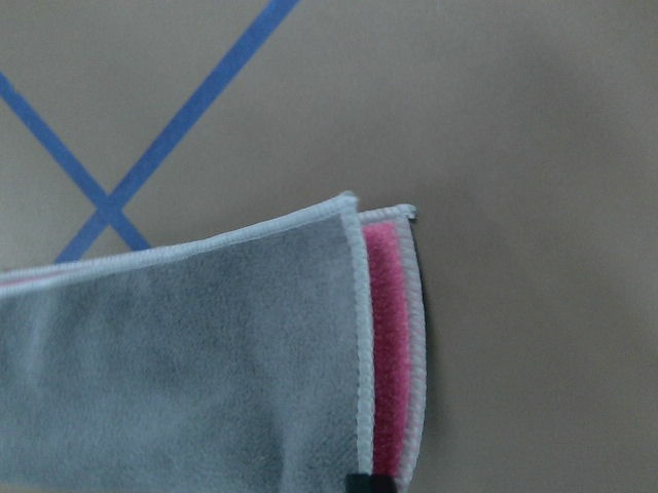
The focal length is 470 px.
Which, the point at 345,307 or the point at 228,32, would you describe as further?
the point at 228,32

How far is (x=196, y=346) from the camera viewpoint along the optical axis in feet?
0.67

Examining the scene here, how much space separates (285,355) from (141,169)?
0.377 feet

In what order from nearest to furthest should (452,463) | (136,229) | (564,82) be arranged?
(564,82)
(452,463)
(136,229)

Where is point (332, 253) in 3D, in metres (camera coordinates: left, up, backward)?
(-0.001, -0.003, -0.191)

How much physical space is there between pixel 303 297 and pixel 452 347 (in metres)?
0.07

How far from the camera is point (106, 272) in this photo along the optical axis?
226 mm

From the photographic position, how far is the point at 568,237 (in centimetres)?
17.8

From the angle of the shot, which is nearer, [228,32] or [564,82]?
[564,82]

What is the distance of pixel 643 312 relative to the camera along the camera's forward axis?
6.85 inches

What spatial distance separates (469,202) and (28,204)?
22.4cm

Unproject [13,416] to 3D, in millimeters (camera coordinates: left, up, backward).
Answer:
(157, -85, -235)

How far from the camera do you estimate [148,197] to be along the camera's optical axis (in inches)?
8.99

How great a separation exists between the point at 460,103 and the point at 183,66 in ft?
0.41

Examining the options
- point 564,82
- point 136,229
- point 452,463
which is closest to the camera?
point 564,82

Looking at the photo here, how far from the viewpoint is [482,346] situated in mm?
192

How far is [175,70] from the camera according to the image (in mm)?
217

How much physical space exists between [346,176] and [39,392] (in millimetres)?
183

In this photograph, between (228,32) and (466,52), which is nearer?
(466,52)

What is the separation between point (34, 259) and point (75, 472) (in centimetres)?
11.2

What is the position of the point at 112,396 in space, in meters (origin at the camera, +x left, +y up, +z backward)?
(0.100, -0.070, -0.218)

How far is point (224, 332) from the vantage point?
0.20m

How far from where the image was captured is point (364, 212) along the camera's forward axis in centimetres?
19.7
